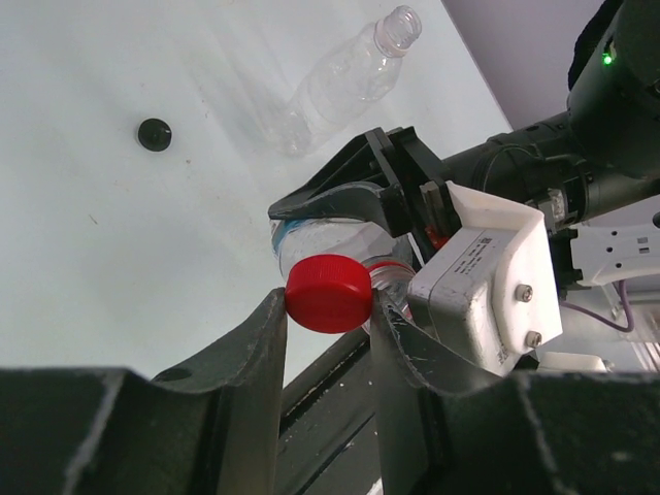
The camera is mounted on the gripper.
The distance between the lens and the surface at (628, 171) is 6in.
Along the camera's viewing axis, the surface at (297, 32) is 20in out.
The z-distance from the camera to the surface at (345, 69) is 13in.
